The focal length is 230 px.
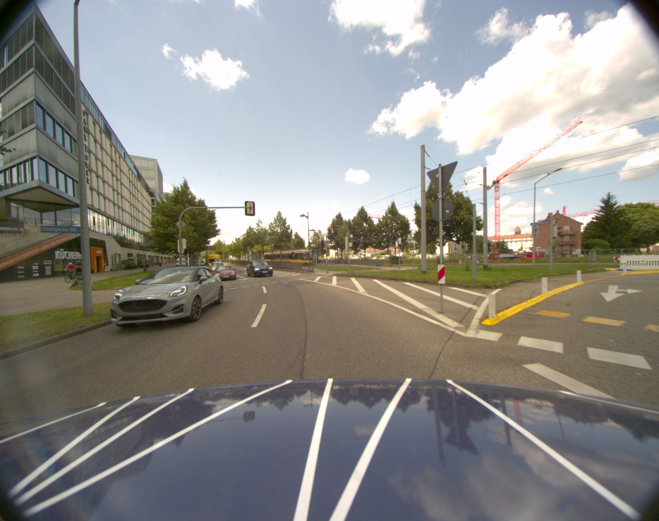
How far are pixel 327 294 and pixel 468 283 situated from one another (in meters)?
6.32

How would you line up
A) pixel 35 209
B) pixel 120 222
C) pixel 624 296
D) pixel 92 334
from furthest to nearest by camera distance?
pixel 120 222 > pixel 35 209 > pixel 624 296 > pixel 92 334

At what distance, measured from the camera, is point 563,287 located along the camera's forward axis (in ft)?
32.9

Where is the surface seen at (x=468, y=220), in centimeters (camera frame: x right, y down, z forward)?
(1960, -601, 3290)

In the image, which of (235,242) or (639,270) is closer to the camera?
(639,270)

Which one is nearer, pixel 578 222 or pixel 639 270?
pixel 639 270

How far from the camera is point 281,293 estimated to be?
11433 millimetres

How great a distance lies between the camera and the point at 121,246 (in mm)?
49106

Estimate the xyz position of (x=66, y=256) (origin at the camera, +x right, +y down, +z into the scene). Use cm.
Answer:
(-3232, -80, 2828)

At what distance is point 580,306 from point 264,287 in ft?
45.4

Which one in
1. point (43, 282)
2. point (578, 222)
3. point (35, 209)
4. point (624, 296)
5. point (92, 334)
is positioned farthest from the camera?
point (578, 222)

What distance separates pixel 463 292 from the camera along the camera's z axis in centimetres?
932

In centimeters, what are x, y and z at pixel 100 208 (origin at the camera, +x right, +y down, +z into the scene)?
(-3897, -923, 3912)

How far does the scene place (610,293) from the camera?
318 inches

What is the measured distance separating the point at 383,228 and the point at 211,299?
4106cm

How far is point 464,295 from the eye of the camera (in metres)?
8.53

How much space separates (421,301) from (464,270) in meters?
16.0

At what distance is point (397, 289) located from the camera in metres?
10.9

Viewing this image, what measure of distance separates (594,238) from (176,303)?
352ft

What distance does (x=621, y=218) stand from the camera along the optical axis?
78368mm

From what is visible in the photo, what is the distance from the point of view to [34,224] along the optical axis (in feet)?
95.0

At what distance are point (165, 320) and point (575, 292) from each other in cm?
1329

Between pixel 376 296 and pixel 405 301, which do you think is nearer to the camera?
pixel 405 301
